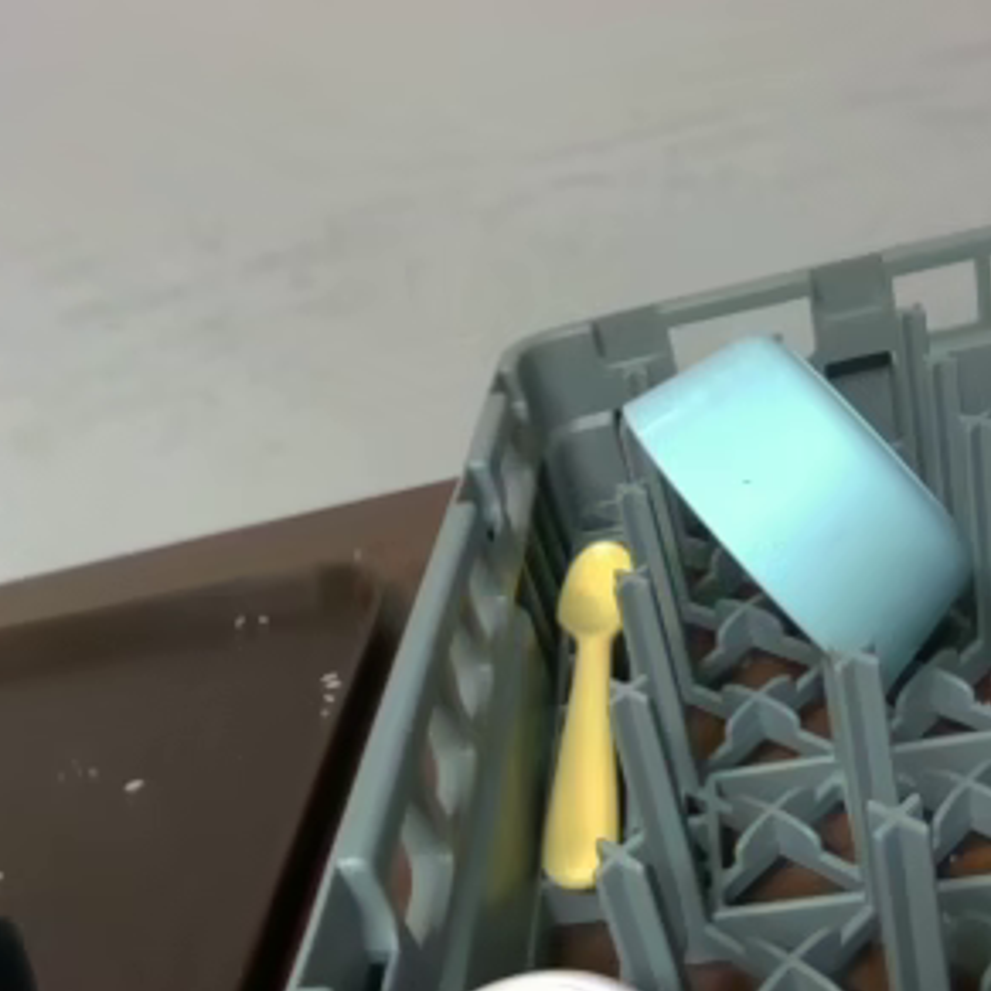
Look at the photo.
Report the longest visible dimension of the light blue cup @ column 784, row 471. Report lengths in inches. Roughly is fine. 4 inches
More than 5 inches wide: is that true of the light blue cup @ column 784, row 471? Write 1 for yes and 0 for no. 0
